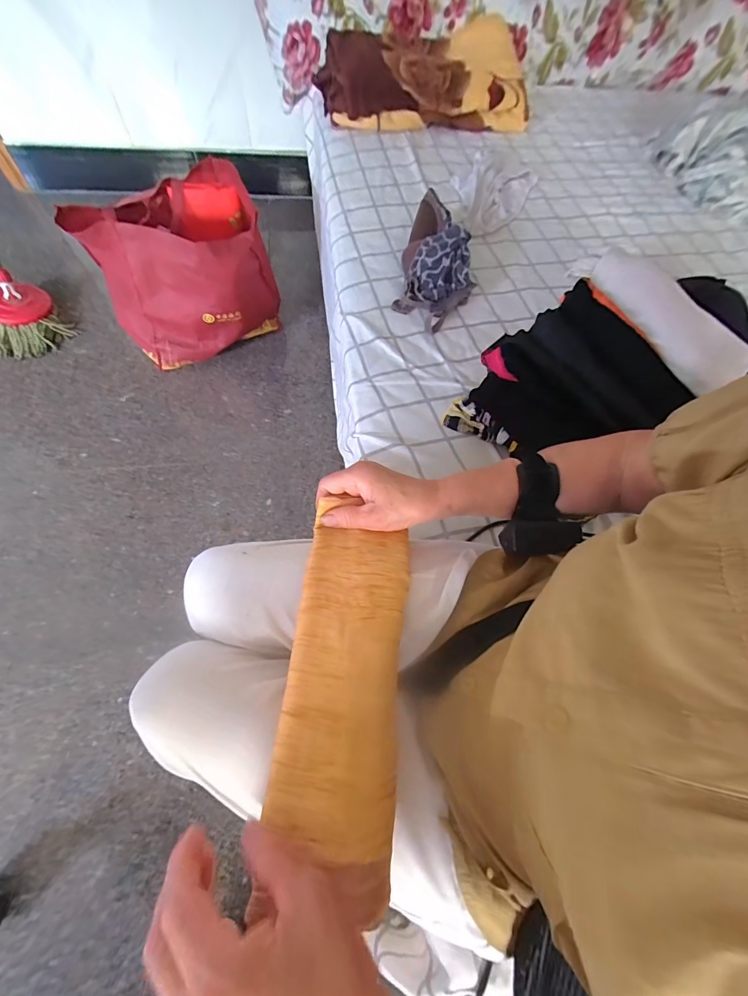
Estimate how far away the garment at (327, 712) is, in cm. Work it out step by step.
Opposite edges: (352, 497), (324, 867)
Actual size ~ 29.5 cm
Size in the image = sqrt((352 - 324)**2 + (867 - 497)**2) = 371 px
Focal length ~ 380 px
Distance from the camera = focal length * actual size / size in the image = 380 * 29.5 / 371 = 30.2 cm
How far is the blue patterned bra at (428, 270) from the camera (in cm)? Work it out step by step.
Opposite edges: (436, 192), (395, 311)
Actual size ~ 21.1 cm
Size in the image = sqrt((436 - 395)**2 + (311 - 192)**2) = 126 px
Distance from the camera = focal length * actual size / size in the image = 380 * 21.1 / 126 = 63.6 cm
